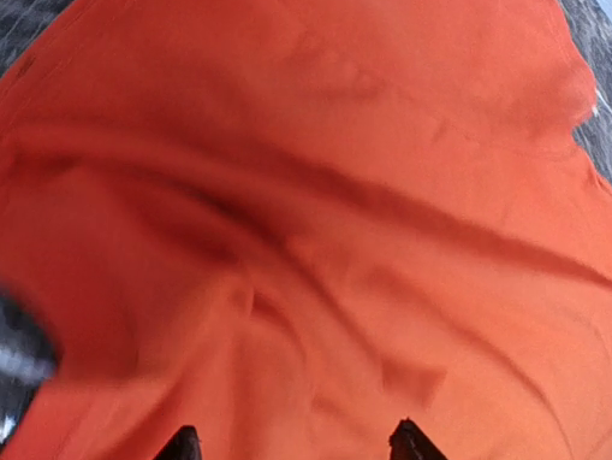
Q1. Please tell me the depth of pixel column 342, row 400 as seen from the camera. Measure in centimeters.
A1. Around 15.8 centimetres.

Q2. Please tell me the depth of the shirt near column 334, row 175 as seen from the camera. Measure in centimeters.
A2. Around 14.2 centimetres.

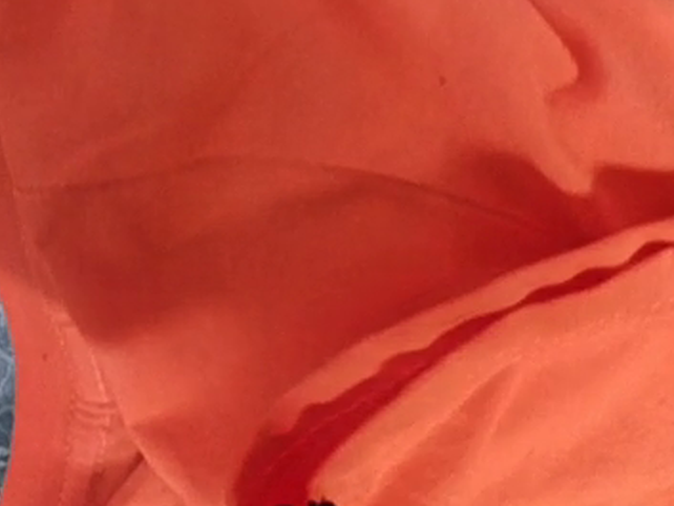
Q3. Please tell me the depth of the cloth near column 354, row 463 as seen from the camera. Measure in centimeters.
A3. Around 12.0 centimetres.

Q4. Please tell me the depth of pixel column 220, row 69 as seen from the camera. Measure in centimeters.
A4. Around 10.7 centimetres.

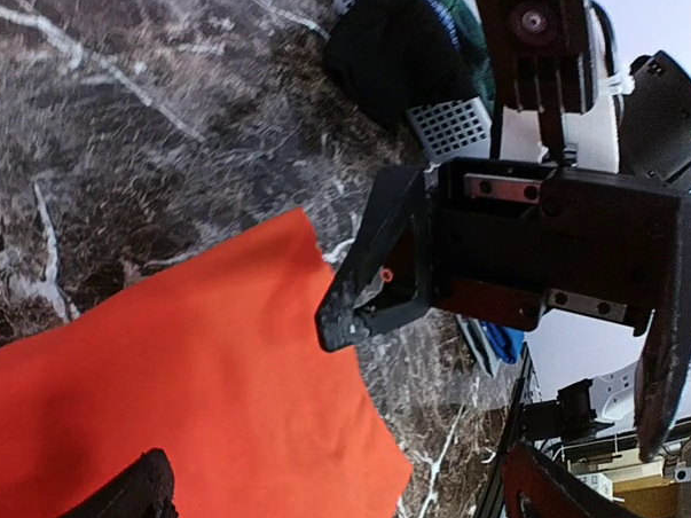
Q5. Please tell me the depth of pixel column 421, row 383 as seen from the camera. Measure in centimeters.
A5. Around 33.8 centimetres.

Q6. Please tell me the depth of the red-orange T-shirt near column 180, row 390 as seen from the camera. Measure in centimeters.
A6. Around 13.9 centimetres.

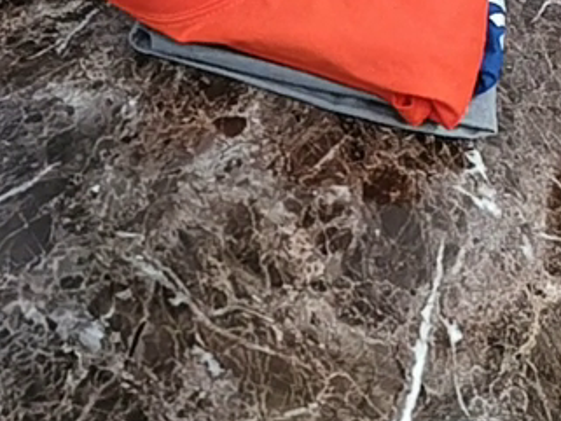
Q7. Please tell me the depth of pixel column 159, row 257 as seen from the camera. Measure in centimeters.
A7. Around 26.4 centimetres.

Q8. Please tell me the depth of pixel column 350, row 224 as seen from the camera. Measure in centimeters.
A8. Around 28.5 centimetres.

